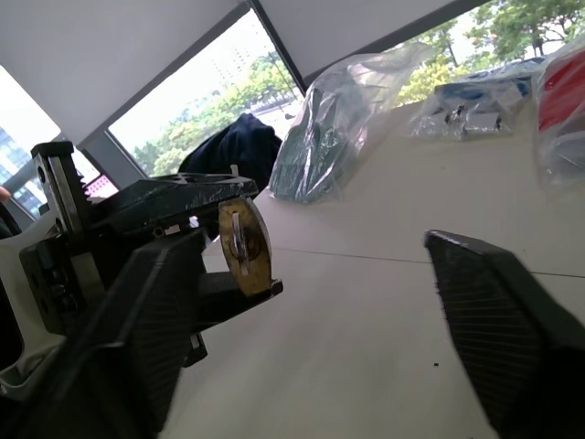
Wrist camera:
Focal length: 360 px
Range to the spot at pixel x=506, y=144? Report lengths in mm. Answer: Roughly 369 millimeters
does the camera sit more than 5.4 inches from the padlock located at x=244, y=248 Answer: No
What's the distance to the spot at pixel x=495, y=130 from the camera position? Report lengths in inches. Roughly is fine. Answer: Roughly 15 inches
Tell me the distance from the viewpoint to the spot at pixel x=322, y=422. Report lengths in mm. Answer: Roughly 245 millimeters
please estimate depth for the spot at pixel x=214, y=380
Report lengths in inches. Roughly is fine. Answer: Roughly 14 inches
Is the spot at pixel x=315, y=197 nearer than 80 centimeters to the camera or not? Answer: Yes
